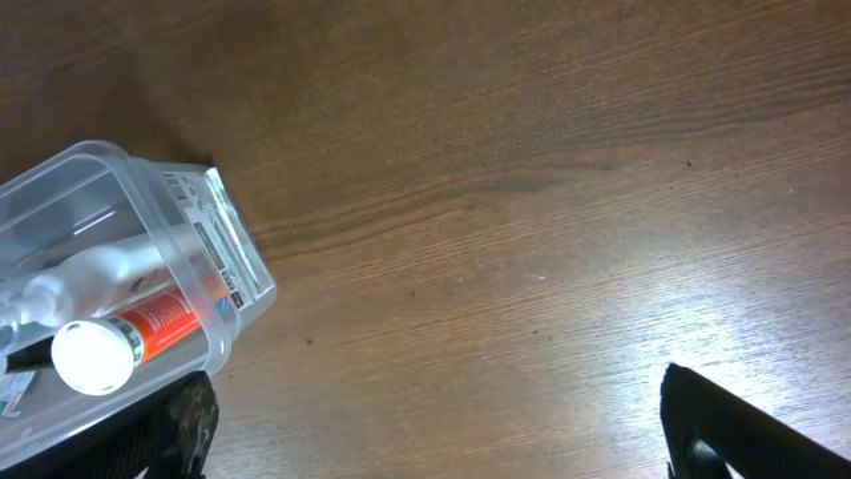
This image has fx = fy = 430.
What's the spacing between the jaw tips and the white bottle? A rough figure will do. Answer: 8in
